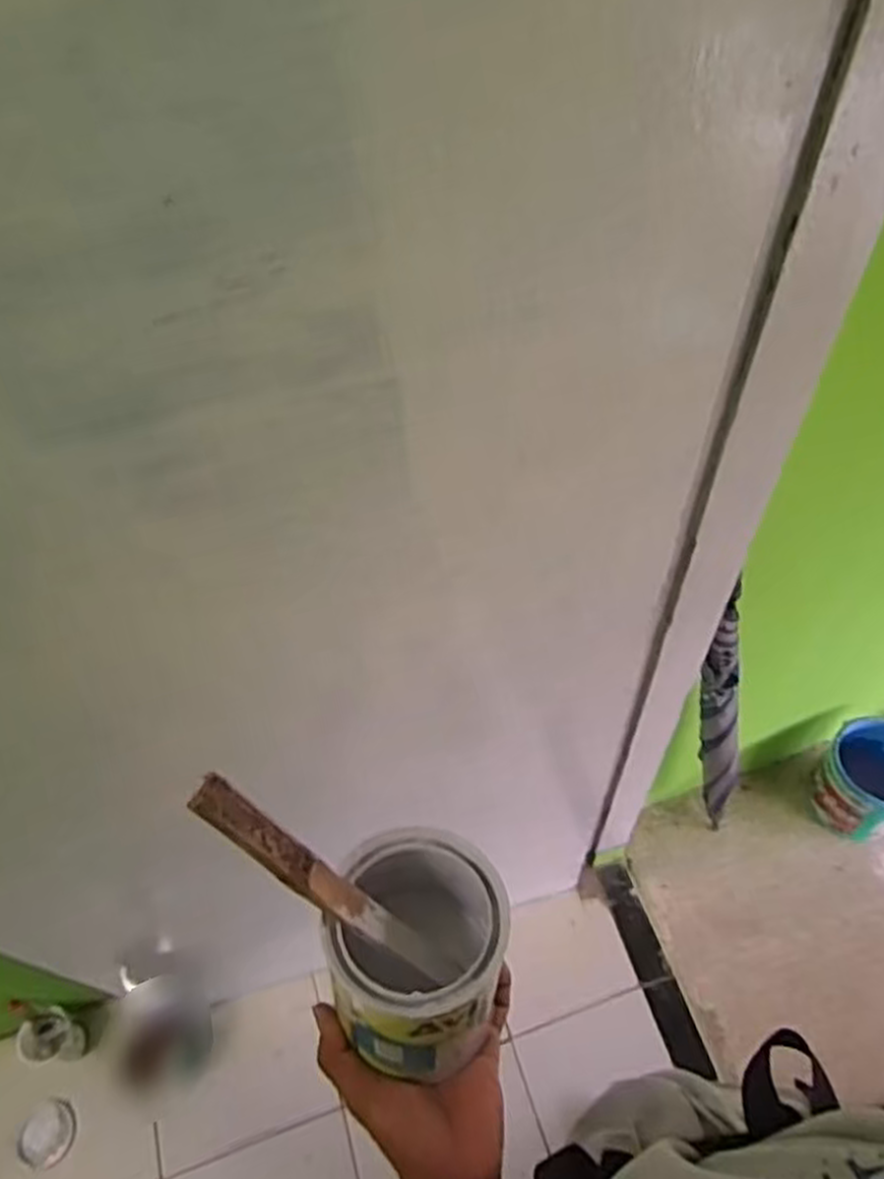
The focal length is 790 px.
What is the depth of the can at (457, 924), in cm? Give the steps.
Edge pixels: (415, 828), (415, 1083)
Physical size ≈ 15.3 cm
Size in the image = 1083 - 828 = 255 px
Distance from the camera = focal length * physical size / size in the image = 790 * 15.3 / 255 = 47.4 cm
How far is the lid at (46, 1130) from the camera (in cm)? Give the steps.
Edge pixels: (47, 1100), (47, 1170)
Physical size ≈ 12.6 cm
Size in the image = 1170 - 1100 = 70 px
Distance from the camera = focal length * physical size / size in the image = 790 * 12.6 / 70 = 142.2 cm
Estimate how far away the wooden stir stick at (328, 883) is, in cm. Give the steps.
Edge pixels: (198, 787), (447, 984)
Physical size ≈ 17.8 cm
Size in the image = sqrt((447 - 198)^2 + (984 - 787)^2) = 318 px
Distance from the camera = focal length * physical size / size in the image = 790 * 17.8 / 318 = 44.2 cm
